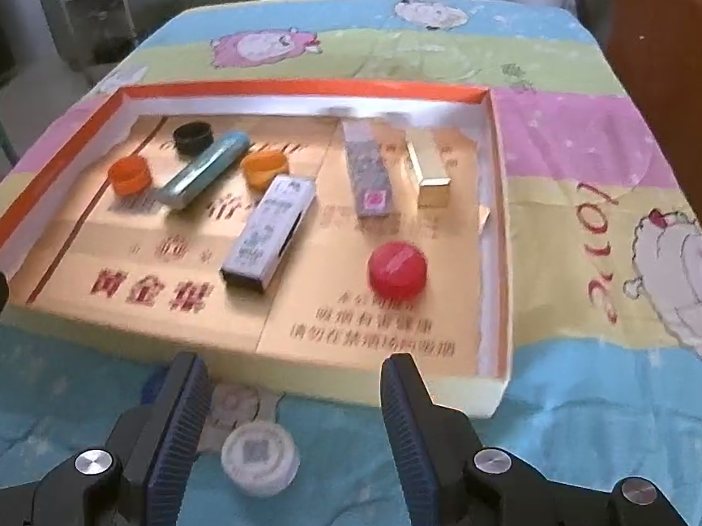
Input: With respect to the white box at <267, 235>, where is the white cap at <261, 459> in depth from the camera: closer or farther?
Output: Closer
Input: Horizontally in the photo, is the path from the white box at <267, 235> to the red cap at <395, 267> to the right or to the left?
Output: Right
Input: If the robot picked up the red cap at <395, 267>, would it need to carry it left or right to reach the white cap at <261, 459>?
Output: Left
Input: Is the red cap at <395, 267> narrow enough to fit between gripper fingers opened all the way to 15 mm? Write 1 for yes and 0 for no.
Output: 0
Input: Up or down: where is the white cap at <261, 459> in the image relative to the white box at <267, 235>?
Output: Down
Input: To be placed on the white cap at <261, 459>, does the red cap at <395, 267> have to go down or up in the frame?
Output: Down
